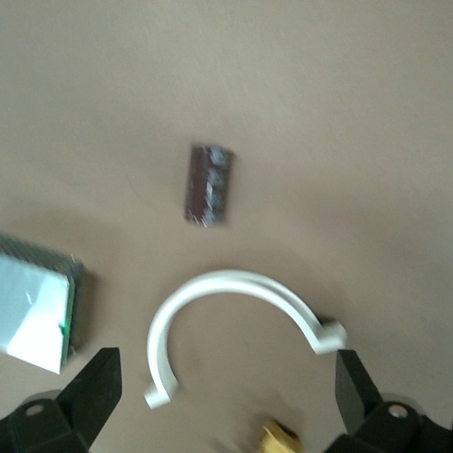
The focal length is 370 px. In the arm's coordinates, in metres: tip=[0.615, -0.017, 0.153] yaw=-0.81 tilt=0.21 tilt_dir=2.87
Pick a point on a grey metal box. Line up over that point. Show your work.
Grey metal box: pixel (8, 308)
Going straight down, the gripper lands at: (272, 266)
Gap right in the image ≈ -0.244 m
Gap up in the image ≈ -0.039 m
Image right, in the arm's axes = (cos(yaw), sin(yaw)) = (cos(-0.81), sin(-0.81)) = (0.689, -0.724)
Image up, in the arm's axes = (-sin(yaw), cos(yaw)) = (0.724, 0.689)
Move = gap right · image right + gap up · image up = -0.244 · (0.689, -0.724) + (-0.039) · (0.724, 0.689) = (-0.196, 0.150) m
Target = tip + move = (0.615, -0.017) + (-0.196, 0.150) = (0.419, 0.133) m
Length of the move = √((-0.196)² + 0.150²) = 0.247 m
Lined up already (within 0.02 m)? 0.247 ≥ 0.02, so no
